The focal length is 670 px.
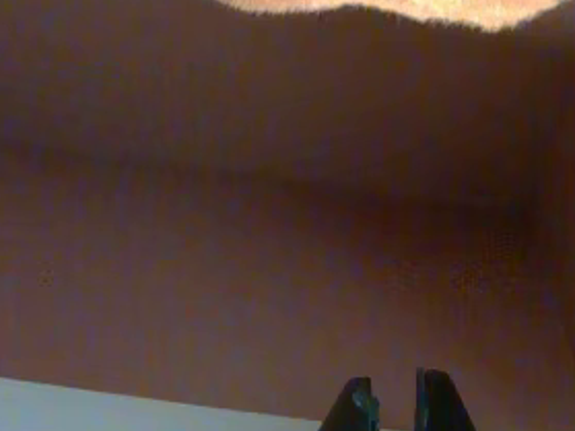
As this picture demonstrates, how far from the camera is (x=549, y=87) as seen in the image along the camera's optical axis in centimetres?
14.8

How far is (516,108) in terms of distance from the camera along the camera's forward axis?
6.00 inches

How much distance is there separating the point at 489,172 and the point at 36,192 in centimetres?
10.9

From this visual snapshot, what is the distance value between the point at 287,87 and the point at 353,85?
0.016 meters

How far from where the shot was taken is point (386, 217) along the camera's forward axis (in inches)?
6.46

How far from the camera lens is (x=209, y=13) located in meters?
0.156

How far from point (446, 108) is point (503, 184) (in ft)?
0.083

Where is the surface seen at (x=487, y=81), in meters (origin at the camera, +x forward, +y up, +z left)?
(0.151, 0.031, -0.047)

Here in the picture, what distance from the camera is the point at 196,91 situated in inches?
6.55

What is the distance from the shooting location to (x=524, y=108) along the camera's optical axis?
0.499 feet

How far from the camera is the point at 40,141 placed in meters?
0.180

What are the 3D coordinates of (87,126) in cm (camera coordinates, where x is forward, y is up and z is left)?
(17.6, 2.3, 5.0)

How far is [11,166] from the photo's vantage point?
174 mm

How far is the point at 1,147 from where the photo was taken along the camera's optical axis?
0.591 feet

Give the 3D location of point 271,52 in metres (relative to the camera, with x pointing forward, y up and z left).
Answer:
(0.158, 0.039, 0.003)
